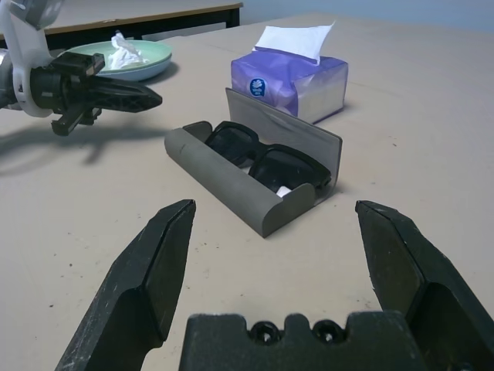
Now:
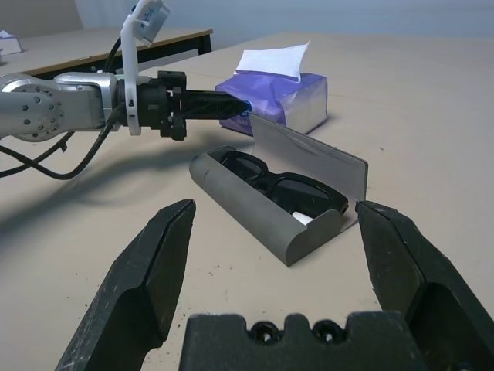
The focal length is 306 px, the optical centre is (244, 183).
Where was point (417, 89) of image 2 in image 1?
[446, 85]
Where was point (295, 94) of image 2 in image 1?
[311, 77]
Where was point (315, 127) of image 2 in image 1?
[329, 115]
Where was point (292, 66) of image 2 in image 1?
[312, 48]
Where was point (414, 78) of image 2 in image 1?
[445, 73]
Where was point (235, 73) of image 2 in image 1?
[254, 49]
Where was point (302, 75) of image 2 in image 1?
[323, 58]
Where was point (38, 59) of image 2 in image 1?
[64, 17]
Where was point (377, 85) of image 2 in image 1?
[403, 77]
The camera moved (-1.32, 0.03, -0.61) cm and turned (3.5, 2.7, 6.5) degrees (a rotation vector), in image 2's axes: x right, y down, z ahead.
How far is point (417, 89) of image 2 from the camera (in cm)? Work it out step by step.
Same point in image 1: (446, 85)
Lens distortion: small
Without the rotation = (446, 85) rotated by (-3.5, -2.7, -6.5) degrees = (412, 87)
Disparity in x = 412 - 417 = -5 px, too small to triangulate
Depth ≈ 51.0 cm
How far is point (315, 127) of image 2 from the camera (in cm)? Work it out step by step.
Same point in image 1: (329, 115)
Lens distortion: small
Without the rotation = (329, 115) rotated by (-3.5, -2.7, -6.5) degrees = (306, 127)
Disparity in x = 306 - 315 = -9 px, too small to triangulate
Depth ≈ 40.6 cm
